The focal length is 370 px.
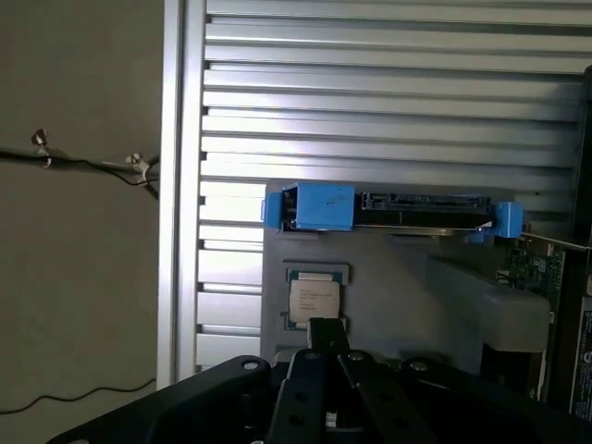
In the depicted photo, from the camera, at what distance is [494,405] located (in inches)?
3.39

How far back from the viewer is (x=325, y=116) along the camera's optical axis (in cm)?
31.9

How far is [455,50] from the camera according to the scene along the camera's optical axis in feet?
1.017

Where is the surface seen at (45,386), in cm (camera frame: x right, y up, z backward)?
(-85.2, -54.6, -122.8)

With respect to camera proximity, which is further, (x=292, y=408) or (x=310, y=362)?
(x=310, y=362)

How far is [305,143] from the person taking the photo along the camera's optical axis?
1.055 feet

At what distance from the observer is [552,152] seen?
0.313 m

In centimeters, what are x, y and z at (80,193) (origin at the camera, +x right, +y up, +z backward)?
(-69.5, 10.5, -117.0)

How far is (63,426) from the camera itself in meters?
1.235

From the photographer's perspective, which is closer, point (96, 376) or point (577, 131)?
point (577, 131)

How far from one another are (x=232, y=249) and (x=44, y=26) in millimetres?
1292

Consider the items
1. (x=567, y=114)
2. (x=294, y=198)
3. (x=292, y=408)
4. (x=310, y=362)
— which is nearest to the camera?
(x=292, y=408)

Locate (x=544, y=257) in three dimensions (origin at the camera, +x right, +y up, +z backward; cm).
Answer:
(17.2, -2.2, -25.0)

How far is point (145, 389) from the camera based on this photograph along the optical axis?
3.939ft

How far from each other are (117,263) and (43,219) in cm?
28.6

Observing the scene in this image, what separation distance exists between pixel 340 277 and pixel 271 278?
6.1cm

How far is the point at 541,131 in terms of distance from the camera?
0.312m

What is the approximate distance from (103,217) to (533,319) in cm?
123.9

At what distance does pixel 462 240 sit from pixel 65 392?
1415 mm

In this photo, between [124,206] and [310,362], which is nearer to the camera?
[310,362]

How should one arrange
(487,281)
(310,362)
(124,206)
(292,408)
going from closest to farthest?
(292,408), (310,362), (487,281), (124,206)

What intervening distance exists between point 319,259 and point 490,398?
9.15 inches

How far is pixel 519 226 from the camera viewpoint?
6.14 inches
